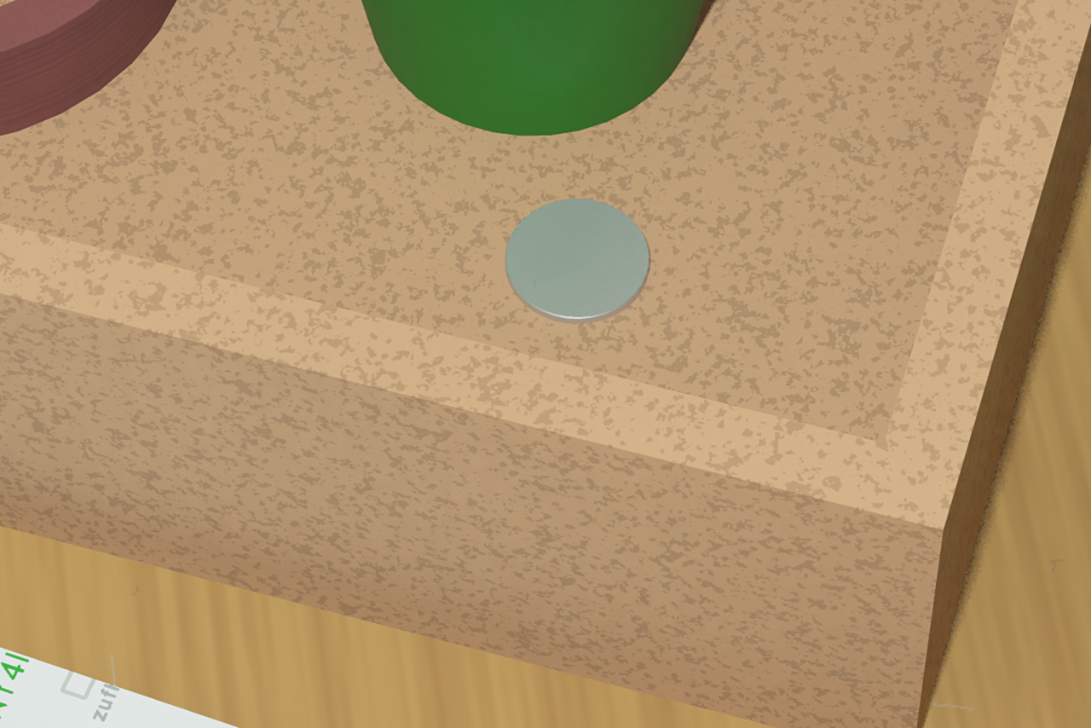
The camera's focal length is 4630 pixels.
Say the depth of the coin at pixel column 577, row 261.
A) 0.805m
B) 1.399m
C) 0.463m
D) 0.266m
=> A
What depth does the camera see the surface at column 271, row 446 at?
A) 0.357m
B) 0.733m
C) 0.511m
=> B
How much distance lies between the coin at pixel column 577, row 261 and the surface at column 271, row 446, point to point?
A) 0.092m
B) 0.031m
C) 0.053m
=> A
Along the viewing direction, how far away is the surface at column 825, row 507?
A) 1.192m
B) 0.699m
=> B
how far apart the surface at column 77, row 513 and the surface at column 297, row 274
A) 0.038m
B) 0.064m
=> B
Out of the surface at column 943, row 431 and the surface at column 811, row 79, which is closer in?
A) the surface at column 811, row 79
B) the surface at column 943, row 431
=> B
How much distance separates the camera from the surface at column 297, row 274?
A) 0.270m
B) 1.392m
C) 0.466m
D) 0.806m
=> D
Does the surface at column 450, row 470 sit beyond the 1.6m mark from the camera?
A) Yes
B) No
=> B
